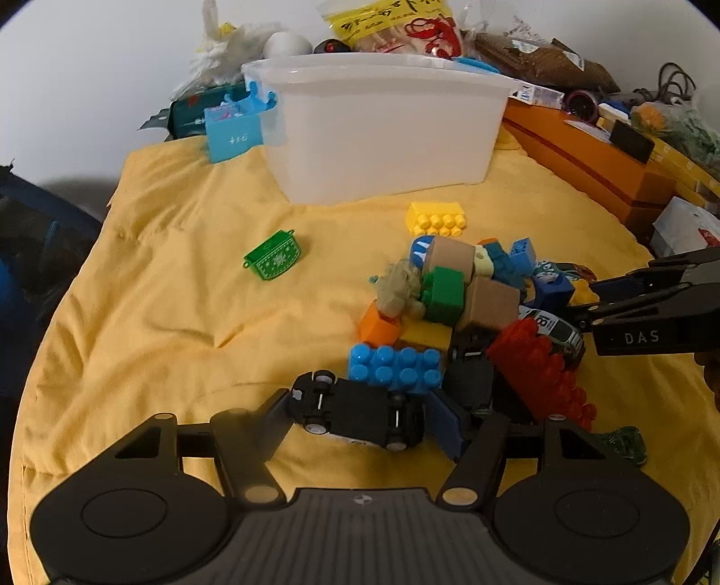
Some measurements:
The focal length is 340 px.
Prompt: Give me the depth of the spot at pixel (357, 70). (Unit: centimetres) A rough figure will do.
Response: 20

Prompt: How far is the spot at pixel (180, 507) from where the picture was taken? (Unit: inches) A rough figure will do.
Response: 2

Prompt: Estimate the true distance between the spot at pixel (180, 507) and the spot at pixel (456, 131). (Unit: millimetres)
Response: 363

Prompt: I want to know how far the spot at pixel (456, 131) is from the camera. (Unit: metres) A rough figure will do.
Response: 0.30

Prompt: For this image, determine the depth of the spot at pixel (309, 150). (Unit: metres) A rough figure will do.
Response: 0.26

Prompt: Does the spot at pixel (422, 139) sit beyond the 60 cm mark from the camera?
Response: No.

